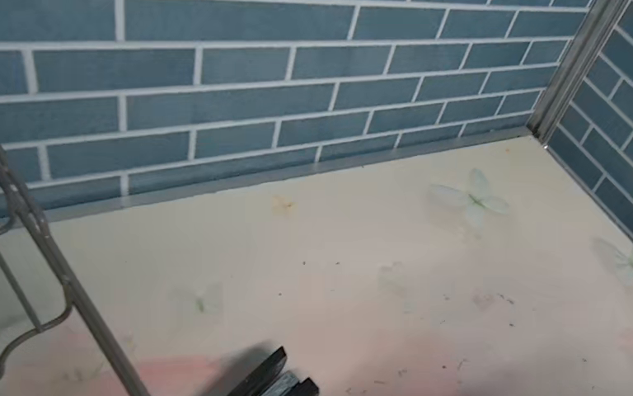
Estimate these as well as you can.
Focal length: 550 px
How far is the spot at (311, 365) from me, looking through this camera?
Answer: 47.1 cm or so.
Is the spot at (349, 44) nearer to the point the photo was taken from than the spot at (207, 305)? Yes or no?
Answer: No.
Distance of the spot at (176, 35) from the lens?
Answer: Depth: 51.8 cm.
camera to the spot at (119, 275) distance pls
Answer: Roughly 49.5 cm from the viewpoint.
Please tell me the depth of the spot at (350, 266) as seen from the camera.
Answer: It's 55.7 cm away.
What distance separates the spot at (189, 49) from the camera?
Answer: Depth: 53.1 cm.
